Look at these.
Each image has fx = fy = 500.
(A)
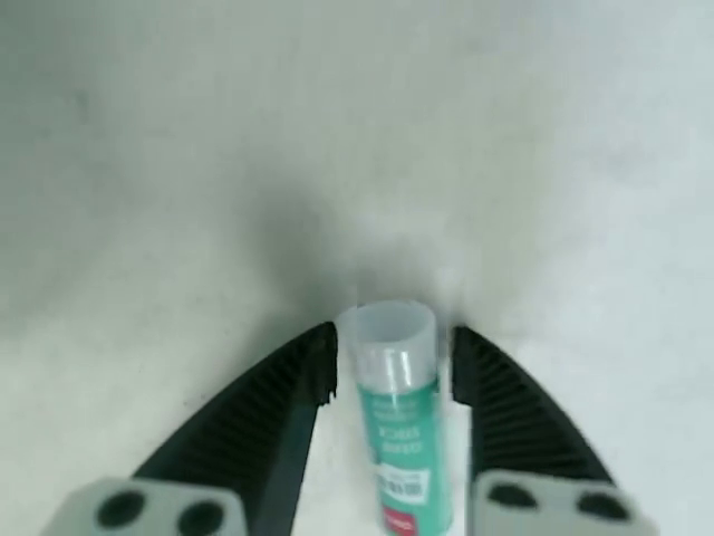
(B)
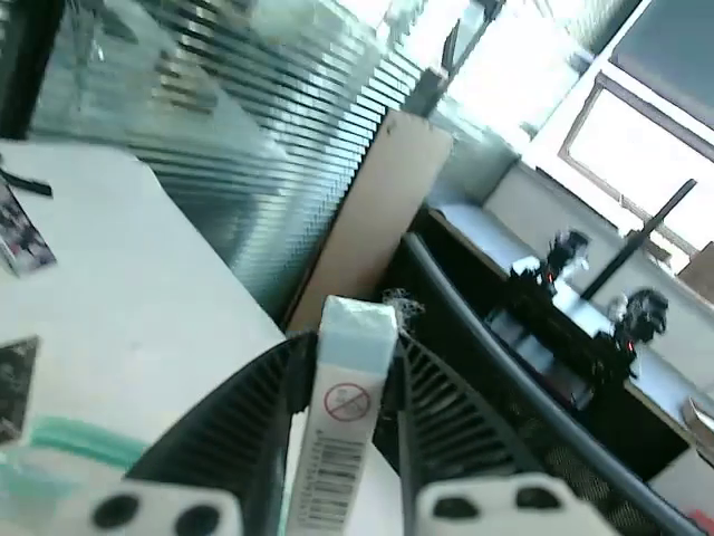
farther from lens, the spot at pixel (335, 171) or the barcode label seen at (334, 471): spot at pixel (335, 171)
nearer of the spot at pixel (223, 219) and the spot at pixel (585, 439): spot at pixel (585, 439)
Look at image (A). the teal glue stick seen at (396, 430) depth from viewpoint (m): 0.134
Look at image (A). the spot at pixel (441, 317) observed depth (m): 0.140
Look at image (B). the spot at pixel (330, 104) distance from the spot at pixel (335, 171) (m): 0.200
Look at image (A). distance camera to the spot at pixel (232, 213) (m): 0.130
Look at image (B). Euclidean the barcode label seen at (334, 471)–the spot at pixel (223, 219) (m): 1.007
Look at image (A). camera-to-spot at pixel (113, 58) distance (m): 0.115
